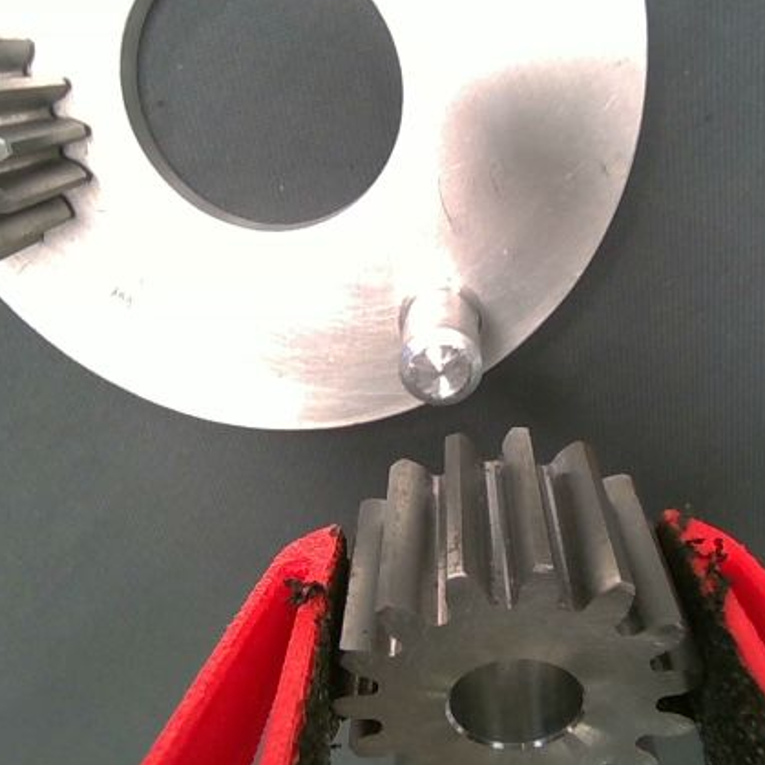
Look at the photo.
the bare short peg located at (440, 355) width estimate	14 mm.
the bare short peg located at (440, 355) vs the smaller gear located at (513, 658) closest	The smaller gear.
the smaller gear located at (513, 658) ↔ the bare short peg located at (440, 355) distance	55 mm.
